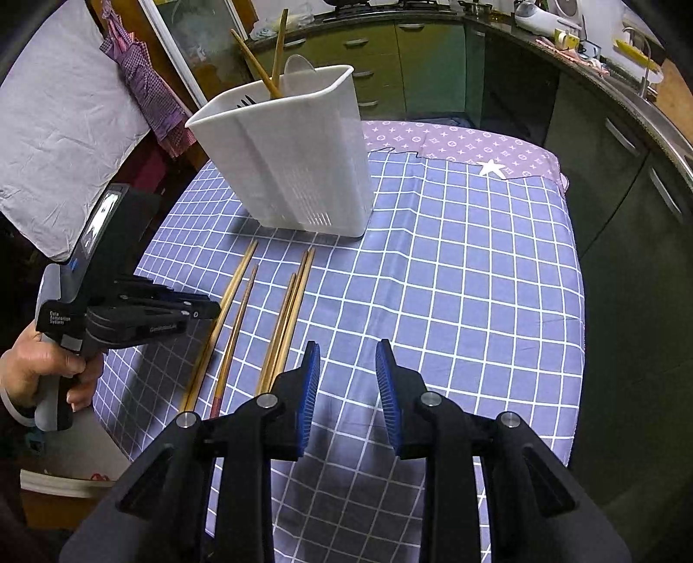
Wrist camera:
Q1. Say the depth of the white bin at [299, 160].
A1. 0.186 meters

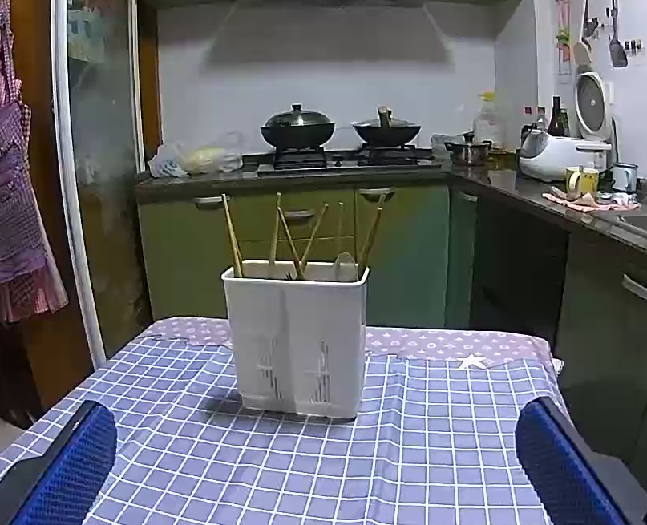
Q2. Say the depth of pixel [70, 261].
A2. 1.387 meters

